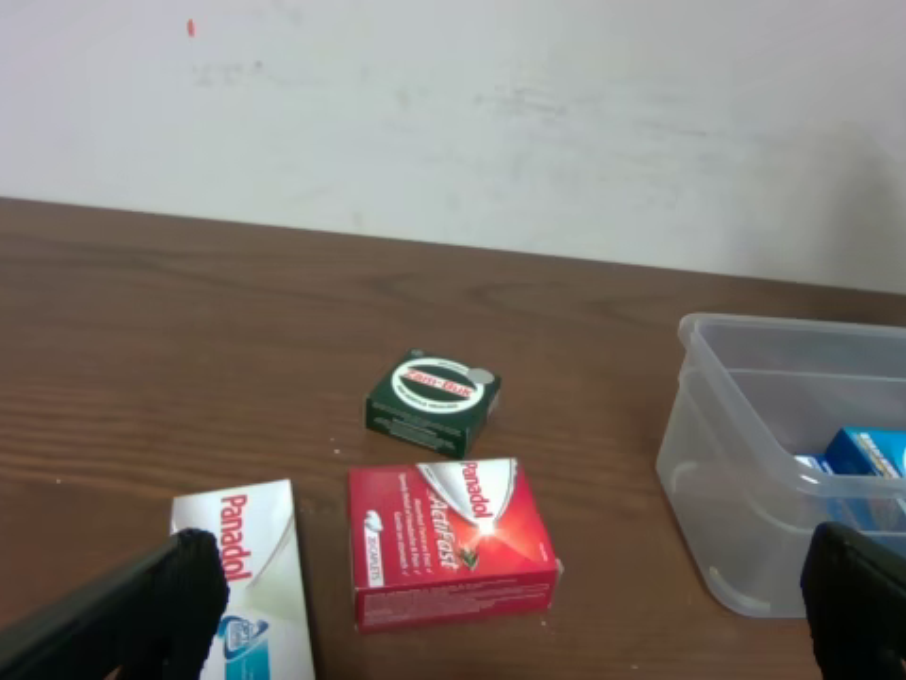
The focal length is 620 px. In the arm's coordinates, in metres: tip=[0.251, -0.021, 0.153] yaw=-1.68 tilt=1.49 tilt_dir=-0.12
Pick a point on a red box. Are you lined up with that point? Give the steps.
Red box: pixel (453, 560)
Spot straight below the gripper: below the picture
Gap right in the picture ≈ 0.004 m
Gap up in the picture ≈ 0.112 m
Picture right, in the arm's axes = (cos(yaw), sin(yaw)) = (cos(-1.68), sin(-1.68)) = (-0.109, -0.994)
Picture up, in the arm's axes = (-sin(yaw), cos(yaw)) = (0.994, -0.109)
Move = gap right × picture right + gap up × picture up = 0.004 × (-0.109, -0.994) + 0.112 × (0.994, -0.109) = (0.111, -0.016) m
New position = tip + move = (0.251, -0.021) + (0.111, -0.016) = (0.362, -0.037) m
Length of the move = √(0.111² + (-0.016)²) = 0.112 m
Lined up (within 0.02 m)? 0.112 ≥ 0.02, so no
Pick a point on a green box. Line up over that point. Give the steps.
Green box: pixel (433, 399)
Spot straight below the gripper: below the picture
Gap right in the picture ≈ -0.017 m
Gap up in the picture ≈ 0.228 m
Picture right, in the arm's axes = (cos(yaw), sin(yaw)) = (cos(-1.68), sin(-1.68)) = (-0.109, -0.994)
Picture up, in the arm's axes = (-sin(yaw), cos(yaw)) = (0.994, -0.109)
Move = gap right × picture right + gap up × picture up = -0.017 × (-0.109, -0.994) + 0.228 × (0.994, -0.109) = (0.228, -0.008) m
New position = tip + move = (0.251, -0.021) + (0.228, -0.008) = (0.479, -0.029) m
Length of the move = √(0.228² + (-0.008)²) = 0.228 m
Lined up before the move (within 0.02 m)? 0.228 ≥ 0.02, so no
